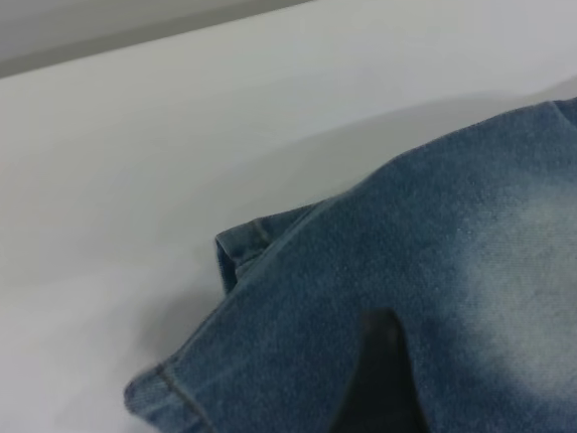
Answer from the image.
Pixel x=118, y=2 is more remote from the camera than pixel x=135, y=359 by sixty-one millimetres.
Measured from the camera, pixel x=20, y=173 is two hundred eighty-three millimetres away.
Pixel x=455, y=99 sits three hundred twelve millimetres from the camera.
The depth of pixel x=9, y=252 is two hundred seventy-four millimetres.
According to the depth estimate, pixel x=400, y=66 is three hundred fourteen millimetres from the camera.
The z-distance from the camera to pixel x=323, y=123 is three hundred two millimetres.
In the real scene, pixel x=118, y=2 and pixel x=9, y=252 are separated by one hundred forty-two millimetres, point to point.
